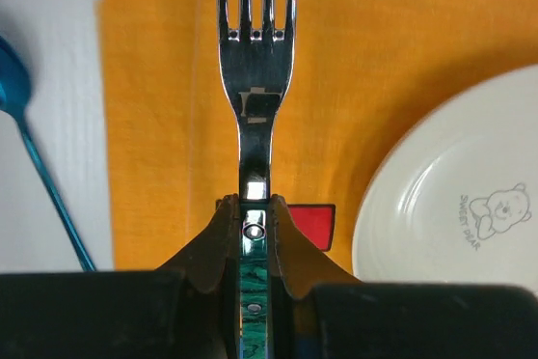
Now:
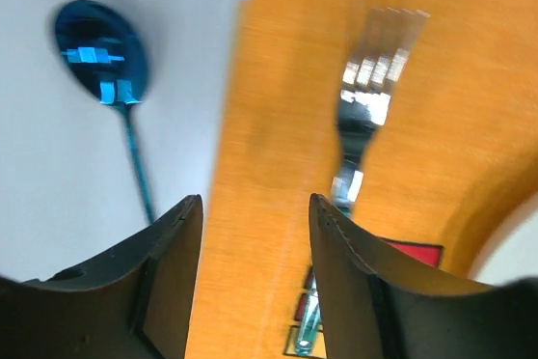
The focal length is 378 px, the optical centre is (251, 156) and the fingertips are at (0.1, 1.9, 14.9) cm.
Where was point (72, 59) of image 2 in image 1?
out of view
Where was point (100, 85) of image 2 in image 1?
out of view
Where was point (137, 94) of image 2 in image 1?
[20, 95]
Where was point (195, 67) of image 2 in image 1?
[70, 64]
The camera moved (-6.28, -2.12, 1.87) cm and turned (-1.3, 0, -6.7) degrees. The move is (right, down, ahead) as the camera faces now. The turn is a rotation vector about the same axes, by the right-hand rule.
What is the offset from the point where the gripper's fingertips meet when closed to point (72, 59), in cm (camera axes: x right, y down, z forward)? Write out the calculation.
Match in image 1: out of view, so can't triangulate
Estimated depth ≈ 15.7 cm
Right of the camera = (x − centre x) × depth ÷ focal length = (72 − 251) × 15.7 ÷ 378 = -7.4 cm
Down from the camera = (y − centre y) × depth ÷ focal length = (59 − 156) × 15.7 ÷ 378 = -4.0 cm
From the fingertips = (right, down, depth) − fingertips = (-7.4, -4.0, 15.7) − (0.1, 1.9, 14.9) = (-7.5, -5.9, 0.8) cm
Between the fingers? no
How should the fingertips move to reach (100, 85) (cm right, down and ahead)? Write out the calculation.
Match in image 1: out of view, so can't triangulate
Estimated depth ≈ 16.8 cm
Right of the camera = (x − centre x) × depth ÷ focal length = (100 − 251) × 16.8 ÷ 378 = -6.7 cm
Down from the camera = (y − centre y) × depth ÷ focal length = (85 − 156) × 16.8 ÷ 378 = -3.2 cm
From the fingertips = (right, down, depth) − fingertips = (-6.7, -3.2, 16.8) − (0.1, 1.9, 14.9) = (-6.8, -5.1, 1.9) cm
Between the fingers? no
